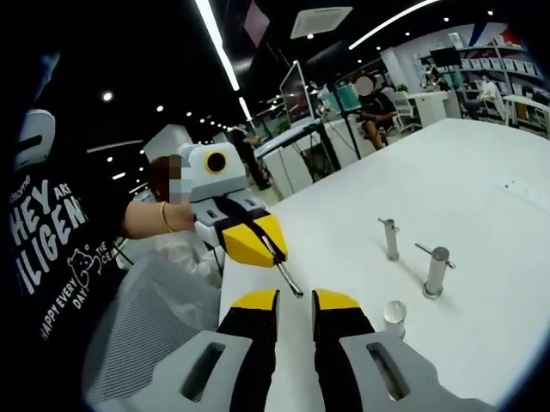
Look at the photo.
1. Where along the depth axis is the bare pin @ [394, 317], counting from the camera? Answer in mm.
Approx. 99mm.
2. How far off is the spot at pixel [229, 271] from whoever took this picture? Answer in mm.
Approx. 365mm.
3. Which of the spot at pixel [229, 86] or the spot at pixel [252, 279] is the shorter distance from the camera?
The spot at pixel [252, 279].
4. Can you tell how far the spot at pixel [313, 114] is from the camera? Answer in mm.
Approx. 558mm.
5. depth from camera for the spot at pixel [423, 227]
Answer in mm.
Approx. 226mm.
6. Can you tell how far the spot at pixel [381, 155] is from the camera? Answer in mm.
Approx. 536mm.
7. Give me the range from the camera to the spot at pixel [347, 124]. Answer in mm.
Approx. 1627mm.
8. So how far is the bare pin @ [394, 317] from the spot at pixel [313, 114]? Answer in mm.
Approx. 611mm.
